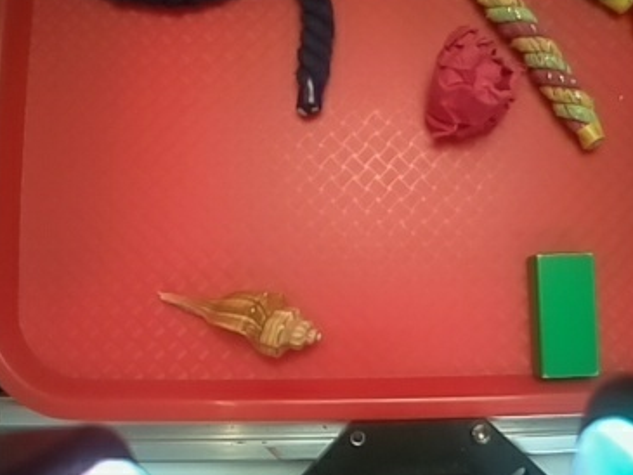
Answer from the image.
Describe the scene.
A red tray holds a brown seashell, a green block, a crumpled red ball that looks like paper, a dark twisted rope and a multicoloured twisted stick. Parts of what looks like a gripper show along the bottom edge, in front of a metallic strip.
dist the red paper at (469, 85) to the seashell at (247, 321), in cm?
15.9
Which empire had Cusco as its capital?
The Inca Empire
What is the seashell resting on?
The red tray
depth from camera for the green block at (564, 314)
(in cm)
27.1
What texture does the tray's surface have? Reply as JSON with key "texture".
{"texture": "crisscross diamond weave"}
